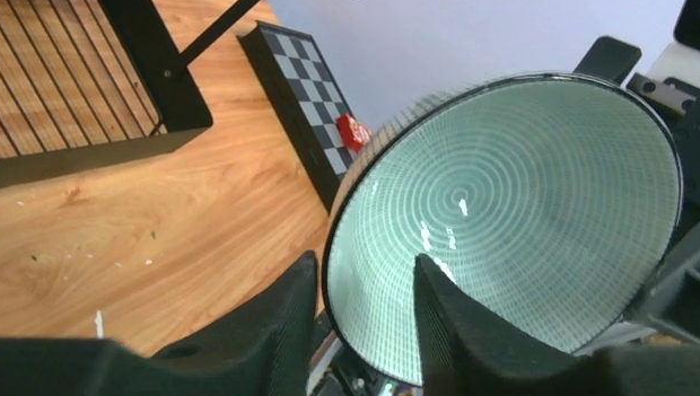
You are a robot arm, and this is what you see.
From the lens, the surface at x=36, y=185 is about 13 inches away.
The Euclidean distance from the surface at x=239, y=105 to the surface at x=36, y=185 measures 11 inches.
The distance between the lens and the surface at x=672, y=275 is 6 inches.
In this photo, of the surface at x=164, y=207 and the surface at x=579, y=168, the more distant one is the surface at x=164, y=207.
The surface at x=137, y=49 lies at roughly 17 inches from the camera.
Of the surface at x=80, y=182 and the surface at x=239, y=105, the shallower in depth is the surface at x=80, y=182.
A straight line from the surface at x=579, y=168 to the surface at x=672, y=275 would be 2 inches long.
